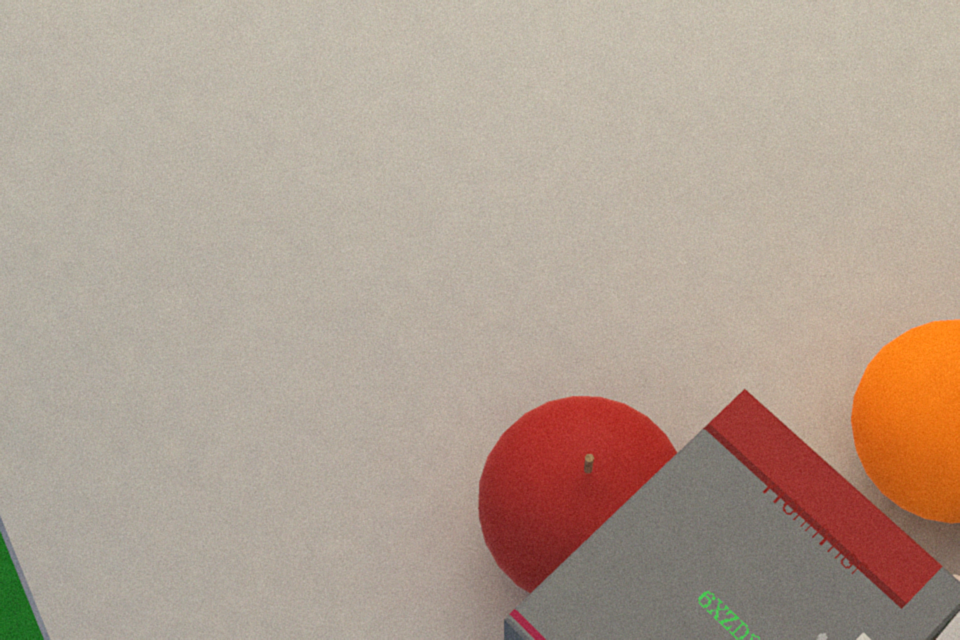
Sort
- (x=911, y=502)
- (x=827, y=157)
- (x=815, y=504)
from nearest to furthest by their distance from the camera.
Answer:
(x=815, y=504) → (x=911, y=502) → (x=827, y=157)

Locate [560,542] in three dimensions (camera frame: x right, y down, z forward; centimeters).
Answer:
(2.4, 6.5, 55.0)

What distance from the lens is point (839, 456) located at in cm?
61.7

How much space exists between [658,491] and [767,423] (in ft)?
0.090

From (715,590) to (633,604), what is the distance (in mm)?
17

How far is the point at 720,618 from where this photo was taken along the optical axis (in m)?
0.375

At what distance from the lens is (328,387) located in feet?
2.065

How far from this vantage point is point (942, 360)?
0.569 meters

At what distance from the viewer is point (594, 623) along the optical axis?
374 millimetres

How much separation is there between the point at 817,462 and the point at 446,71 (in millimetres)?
325

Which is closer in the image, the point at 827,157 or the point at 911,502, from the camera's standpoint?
the point at 911,502

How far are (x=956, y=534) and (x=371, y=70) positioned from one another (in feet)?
0.854

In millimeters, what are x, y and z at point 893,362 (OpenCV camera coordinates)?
(127, 13, 578)

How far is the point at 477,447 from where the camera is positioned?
2.034 feet

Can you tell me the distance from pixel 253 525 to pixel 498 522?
93 millimetres

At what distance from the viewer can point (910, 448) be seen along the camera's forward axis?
0.567m

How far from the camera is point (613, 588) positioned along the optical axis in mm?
377

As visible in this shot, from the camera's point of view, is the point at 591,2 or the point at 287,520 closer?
the point at 287,520

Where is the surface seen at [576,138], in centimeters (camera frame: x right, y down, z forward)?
(3.4, -6.4, 66.7)

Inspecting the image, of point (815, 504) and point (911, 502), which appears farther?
point (911, 502)

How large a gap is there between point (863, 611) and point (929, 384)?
204mm

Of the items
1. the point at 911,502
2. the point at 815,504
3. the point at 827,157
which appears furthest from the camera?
the point at 827,157

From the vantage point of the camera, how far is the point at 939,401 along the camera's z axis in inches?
22.19
